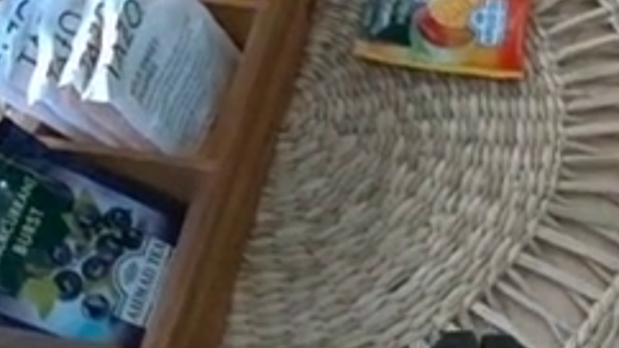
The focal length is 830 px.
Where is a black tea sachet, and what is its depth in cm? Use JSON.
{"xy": [42, 229], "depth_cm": 27.3}
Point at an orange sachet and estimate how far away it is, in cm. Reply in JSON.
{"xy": [443, 19], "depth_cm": 38.2}
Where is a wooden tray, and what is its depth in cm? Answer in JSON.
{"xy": [241, 90], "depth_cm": 31.1}
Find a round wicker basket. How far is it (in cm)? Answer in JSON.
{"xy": [356, 254], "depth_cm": 32.8}
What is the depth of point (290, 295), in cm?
31.8
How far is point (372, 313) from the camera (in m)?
0.315
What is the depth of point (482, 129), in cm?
36.0
